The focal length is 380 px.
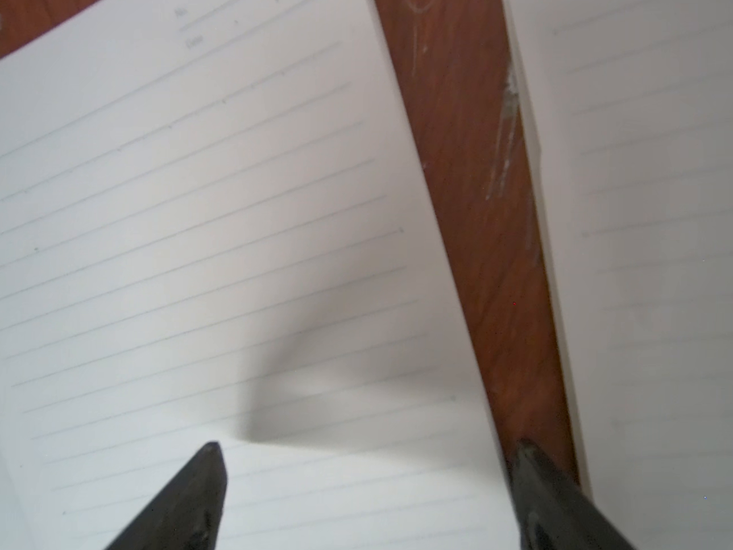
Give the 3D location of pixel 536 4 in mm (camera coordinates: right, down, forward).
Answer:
(35, -52, 74)

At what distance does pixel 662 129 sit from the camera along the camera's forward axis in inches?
2.94

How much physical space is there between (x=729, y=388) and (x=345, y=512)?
9.8cm

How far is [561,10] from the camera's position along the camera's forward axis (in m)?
0.074

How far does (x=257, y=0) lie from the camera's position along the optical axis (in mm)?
86

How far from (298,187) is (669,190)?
0.267 feet

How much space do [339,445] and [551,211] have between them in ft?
0.255

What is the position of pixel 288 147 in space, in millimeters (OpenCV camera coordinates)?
(-19, -29, 92)

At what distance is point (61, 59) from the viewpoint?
98 millimetres

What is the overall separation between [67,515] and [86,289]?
75mm

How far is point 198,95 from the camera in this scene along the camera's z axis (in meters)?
0.093

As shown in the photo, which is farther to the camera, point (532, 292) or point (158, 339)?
point (158, 339)

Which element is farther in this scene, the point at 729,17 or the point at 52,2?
the point at 52,2

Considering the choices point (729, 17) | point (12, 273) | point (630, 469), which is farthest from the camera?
point (12, 273)

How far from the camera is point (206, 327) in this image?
0.352 ft

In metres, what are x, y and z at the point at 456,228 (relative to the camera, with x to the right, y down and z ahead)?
(0.021, -0.010, 0.088)

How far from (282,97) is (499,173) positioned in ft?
0.174

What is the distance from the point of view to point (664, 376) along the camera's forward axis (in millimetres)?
85

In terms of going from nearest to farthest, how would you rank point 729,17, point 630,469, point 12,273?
point 729,17, point 630,469, point 12,273

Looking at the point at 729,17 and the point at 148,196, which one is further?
the point at 148,196

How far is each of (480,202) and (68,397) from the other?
13.3cm

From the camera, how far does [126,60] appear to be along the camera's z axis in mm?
94

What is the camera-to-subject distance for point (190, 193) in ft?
0.325
